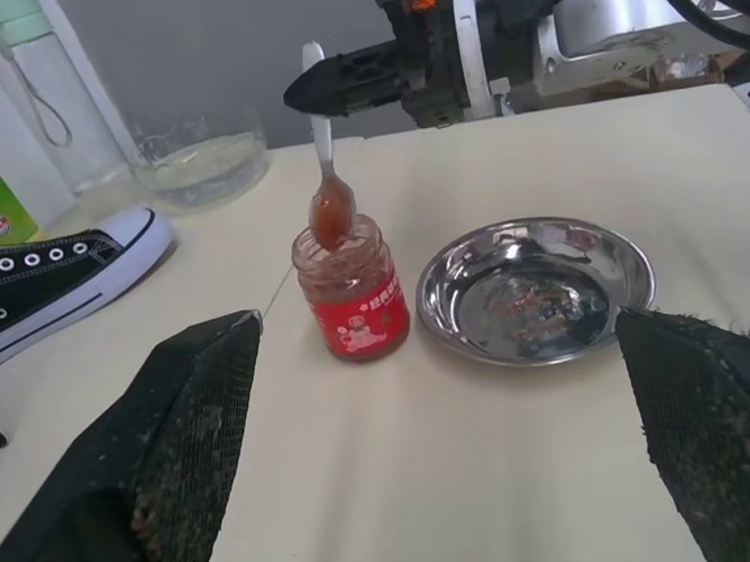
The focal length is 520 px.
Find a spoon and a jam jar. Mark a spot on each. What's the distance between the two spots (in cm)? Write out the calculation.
Spoon: at (331, 211), depth ≈ 28.3 cm
Jam jar: at (350, 286), depth ≈ 29.1 cm
Difference across the image ≈ 4.3 cm
Depth difference = 29.1 − 28.3 = 0.8 cm
Distance = √(difference across the image² + depth difference²) = √(4.3² + 0.8²) = 4.4 cm
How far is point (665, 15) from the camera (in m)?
0.212
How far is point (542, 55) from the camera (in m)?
0.238
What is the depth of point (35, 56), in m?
0.504
